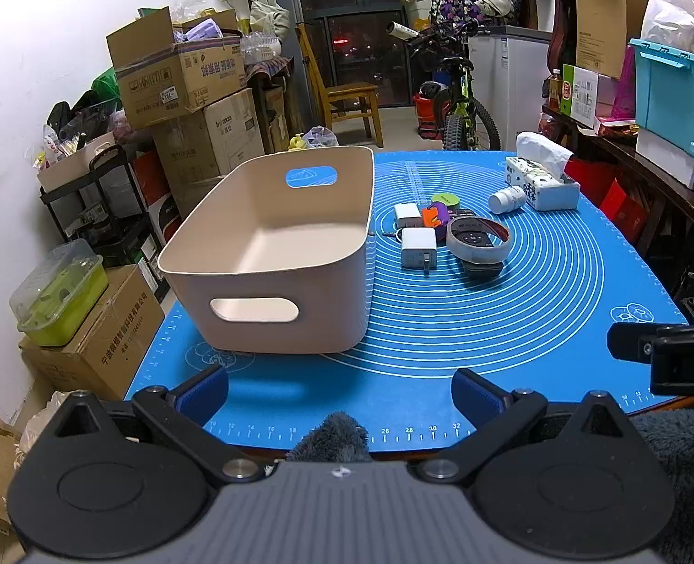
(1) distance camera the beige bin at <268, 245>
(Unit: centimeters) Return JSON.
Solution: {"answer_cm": 51.9}
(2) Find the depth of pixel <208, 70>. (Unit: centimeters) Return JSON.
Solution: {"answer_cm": 91.3}
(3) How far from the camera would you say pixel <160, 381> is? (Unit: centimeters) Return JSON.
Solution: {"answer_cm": 33.0}
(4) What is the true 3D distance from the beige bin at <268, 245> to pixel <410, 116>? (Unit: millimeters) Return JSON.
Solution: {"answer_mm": 2824}
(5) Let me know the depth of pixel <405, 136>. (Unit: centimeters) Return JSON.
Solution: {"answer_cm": 239.4}
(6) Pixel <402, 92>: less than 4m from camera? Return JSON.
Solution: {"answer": true}
